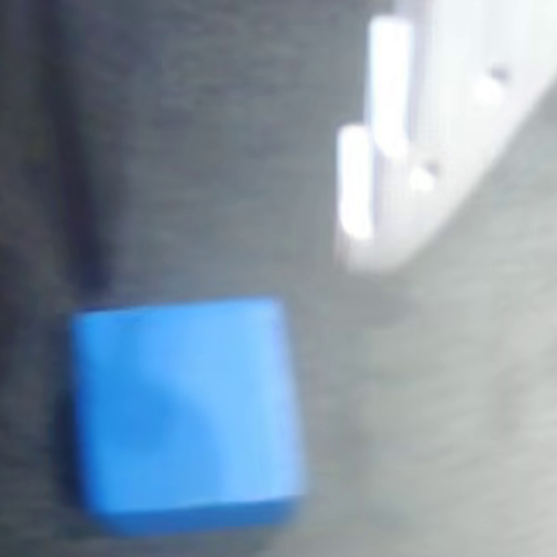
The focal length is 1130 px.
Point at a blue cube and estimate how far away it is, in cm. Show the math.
Location: (189, 428)
Endpoints: (178, 304), (197, 530)
Size in the image = √((197 - 178)² + (530 - 304)²) = 227 px
Real size ≈ 3.8 cm
Distance from the camera = focal length × real size / size in the image = 1130 × 3.8 / 227 = 18.9 cm
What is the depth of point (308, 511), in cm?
19.7
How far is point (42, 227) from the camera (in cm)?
21.2
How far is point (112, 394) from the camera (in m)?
0.175
